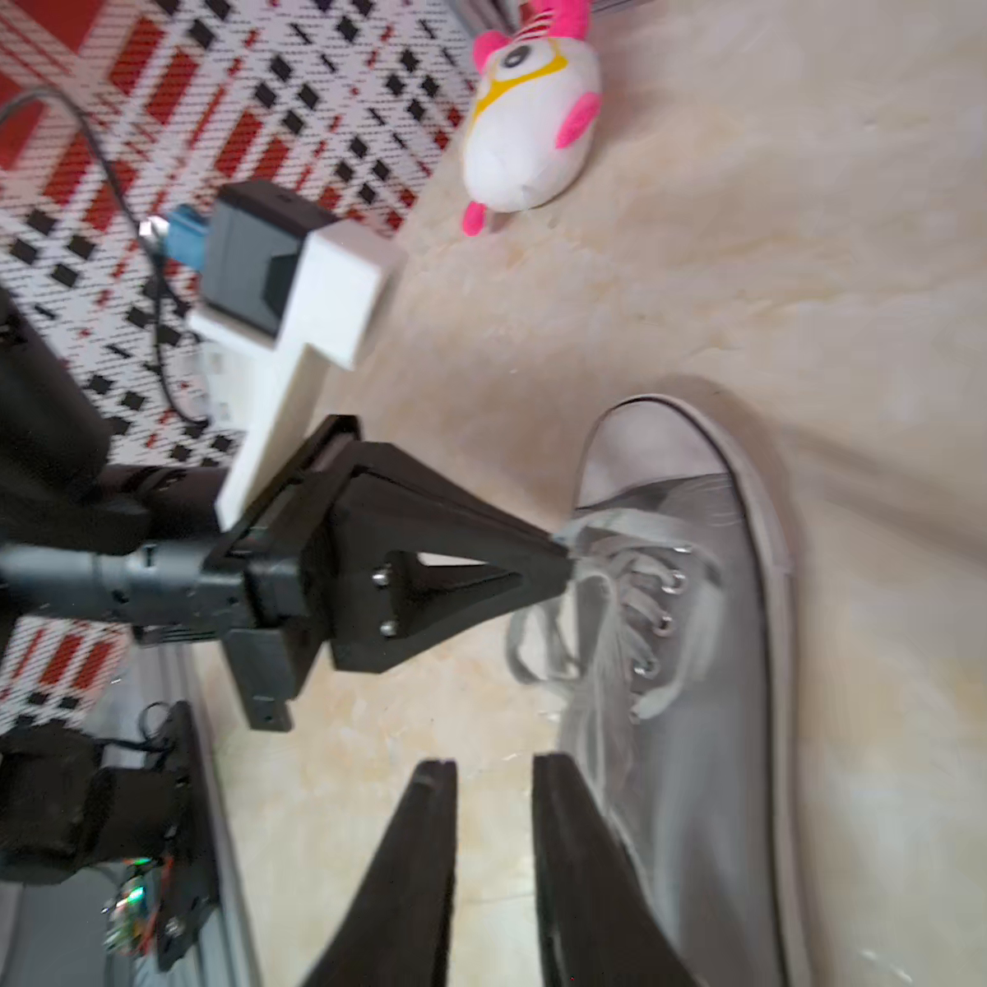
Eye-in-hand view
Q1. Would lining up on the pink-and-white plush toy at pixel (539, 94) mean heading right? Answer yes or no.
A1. yes

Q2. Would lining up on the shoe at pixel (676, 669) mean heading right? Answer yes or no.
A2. yes

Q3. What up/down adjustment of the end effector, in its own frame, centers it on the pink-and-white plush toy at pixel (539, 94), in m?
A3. up by 0.143 meters

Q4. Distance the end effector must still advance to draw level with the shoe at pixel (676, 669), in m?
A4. 0.088 meters

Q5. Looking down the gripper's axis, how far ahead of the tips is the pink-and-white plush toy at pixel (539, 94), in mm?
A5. 392 millimeters

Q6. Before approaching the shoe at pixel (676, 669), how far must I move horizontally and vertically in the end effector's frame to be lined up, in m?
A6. right by 0.067 meters / down by 0.056 meters

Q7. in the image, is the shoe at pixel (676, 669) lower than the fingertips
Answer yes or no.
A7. no

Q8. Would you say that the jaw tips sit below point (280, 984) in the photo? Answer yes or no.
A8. no

